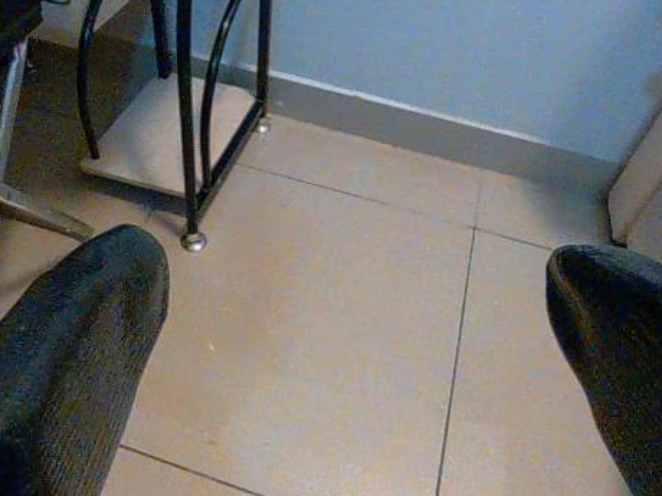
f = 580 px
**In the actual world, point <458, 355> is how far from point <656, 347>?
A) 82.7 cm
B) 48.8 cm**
A

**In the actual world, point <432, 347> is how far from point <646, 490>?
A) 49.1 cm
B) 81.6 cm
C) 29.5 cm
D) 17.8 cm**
B

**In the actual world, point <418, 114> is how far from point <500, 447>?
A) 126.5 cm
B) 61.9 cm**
B

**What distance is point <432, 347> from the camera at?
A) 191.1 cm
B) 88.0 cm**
B

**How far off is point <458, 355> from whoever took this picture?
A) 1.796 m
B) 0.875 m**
B

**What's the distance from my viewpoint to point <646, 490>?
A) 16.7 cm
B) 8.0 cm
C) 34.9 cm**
B

